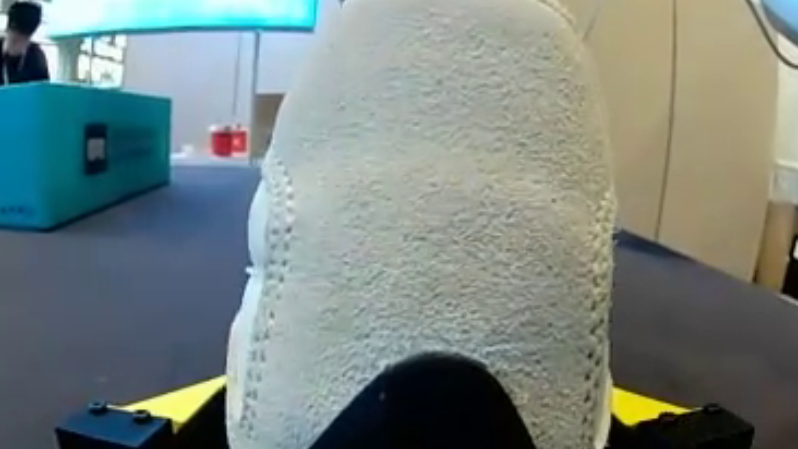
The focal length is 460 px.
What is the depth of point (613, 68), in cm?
214.0
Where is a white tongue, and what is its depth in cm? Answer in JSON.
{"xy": [434, 205], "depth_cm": 5.5}
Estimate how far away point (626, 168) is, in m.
2.242
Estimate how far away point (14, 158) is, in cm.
31.9
